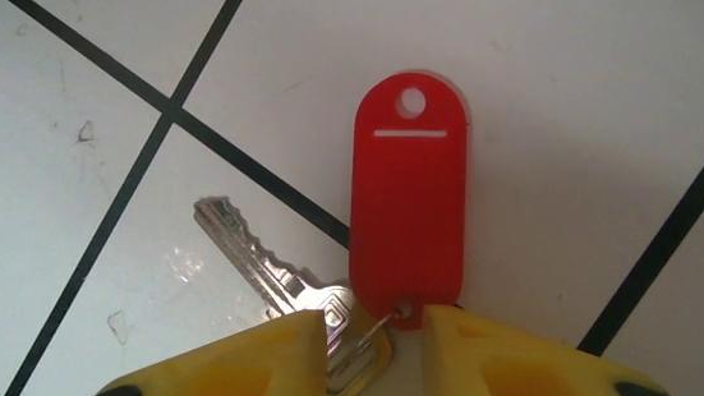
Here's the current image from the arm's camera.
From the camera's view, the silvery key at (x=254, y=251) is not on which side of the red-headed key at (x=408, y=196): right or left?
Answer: right
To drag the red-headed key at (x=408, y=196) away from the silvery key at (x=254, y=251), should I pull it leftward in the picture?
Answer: no
